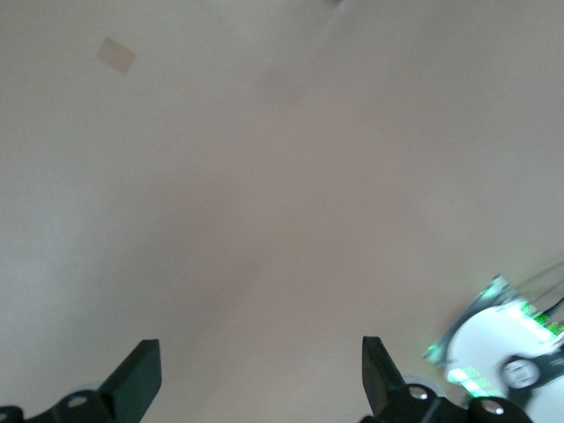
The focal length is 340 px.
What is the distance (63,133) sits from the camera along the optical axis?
1.132 ft

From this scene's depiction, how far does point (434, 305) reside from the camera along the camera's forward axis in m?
0.568

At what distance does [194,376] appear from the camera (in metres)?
0.484

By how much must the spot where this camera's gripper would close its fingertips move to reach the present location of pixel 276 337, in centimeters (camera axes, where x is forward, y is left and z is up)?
(33.7, 0.2, -11.7)

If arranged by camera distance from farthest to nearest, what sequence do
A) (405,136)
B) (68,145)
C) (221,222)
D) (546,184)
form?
(546,184), (405,136), (221,222), (68,145)

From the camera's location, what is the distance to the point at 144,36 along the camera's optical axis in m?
0.337

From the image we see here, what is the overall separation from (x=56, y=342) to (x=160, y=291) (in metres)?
0.137

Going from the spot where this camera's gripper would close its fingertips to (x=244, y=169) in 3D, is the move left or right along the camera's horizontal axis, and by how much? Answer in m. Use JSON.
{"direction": "left", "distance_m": 0.038}

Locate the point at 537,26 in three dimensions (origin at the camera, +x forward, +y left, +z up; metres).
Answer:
(0.450, -0.334, 0.250)

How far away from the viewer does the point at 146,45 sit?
0.340 m

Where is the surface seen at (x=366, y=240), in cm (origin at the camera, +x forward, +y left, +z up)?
(48.8, -11.6, -3.5)

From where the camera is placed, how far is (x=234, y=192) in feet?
1.358

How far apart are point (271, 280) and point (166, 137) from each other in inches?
9.01

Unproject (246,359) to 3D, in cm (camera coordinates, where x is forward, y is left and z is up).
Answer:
(50.0, 5.6, -21.2)

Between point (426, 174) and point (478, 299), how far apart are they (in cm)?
27.5

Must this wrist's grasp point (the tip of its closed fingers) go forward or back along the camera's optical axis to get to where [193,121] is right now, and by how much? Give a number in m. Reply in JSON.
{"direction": "forward", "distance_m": 0.211}

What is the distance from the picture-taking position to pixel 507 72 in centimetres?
46.1

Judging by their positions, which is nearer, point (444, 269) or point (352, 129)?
point (352, 129)

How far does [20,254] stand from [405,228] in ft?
1.591

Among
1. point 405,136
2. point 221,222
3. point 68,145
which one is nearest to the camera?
point 68,145

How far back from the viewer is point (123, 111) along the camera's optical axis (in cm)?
35.4

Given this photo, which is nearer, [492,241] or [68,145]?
[68,145]

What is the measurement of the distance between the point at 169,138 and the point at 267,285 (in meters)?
0.229

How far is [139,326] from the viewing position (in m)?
0.437

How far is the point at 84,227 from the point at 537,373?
0.639m

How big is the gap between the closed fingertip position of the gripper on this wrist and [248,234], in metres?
0.278

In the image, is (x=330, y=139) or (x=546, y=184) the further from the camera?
(x=546, y=184)
